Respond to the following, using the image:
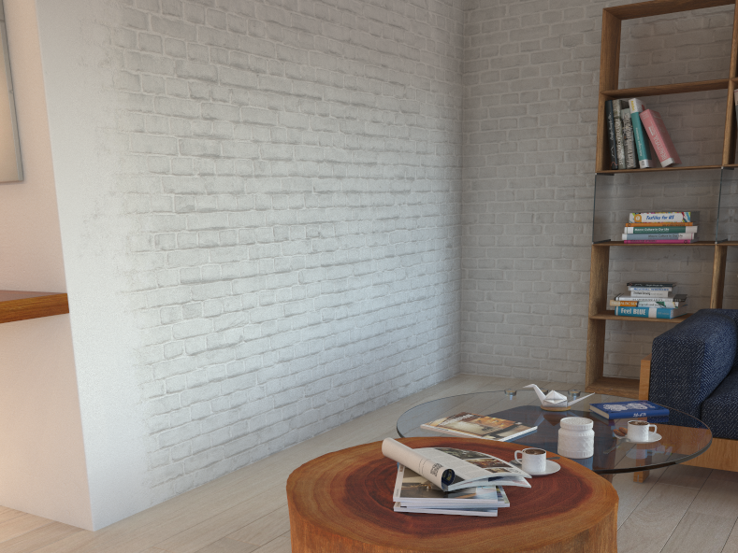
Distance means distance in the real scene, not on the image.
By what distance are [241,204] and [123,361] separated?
38.1 inches

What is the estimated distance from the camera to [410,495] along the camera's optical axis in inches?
76.9

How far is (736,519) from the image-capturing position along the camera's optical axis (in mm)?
3035

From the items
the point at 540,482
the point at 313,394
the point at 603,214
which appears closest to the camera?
the point at 540,482

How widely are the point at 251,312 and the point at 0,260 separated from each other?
1.13 m

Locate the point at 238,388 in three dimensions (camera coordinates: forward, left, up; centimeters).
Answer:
(372, 60, -51)

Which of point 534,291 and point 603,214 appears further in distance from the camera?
point 534,291

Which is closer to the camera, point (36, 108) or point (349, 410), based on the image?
point (36, 108)

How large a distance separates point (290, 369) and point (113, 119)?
1.52 m

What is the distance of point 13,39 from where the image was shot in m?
2.90

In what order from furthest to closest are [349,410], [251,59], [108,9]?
[349,410]
[251,59]
[108,9]

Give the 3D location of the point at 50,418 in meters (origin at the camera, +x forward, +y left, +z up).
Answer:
(3.04, 1.23, -0.54)

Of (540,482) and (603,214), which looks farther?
(603,214)

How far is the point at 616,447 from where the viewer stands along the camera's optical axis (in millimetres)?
2591

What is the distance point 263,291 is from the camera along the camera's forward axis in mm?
3869

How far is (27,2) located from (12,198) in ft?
2.16

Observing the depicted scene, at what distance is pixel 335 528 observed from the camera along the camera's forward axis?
187 cm

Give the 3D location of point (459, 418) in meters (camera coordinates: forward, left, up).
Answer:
(2.95, -0.33, -0.52)

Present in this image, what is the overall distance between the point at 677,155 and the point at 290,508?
3.68 meters

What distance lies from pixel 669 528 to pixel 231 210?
7.28 ft

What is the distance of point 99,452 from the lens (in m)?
3.01

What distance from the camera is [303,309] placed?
13.6ft

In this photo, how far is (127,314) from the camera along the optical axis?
3.15 metres
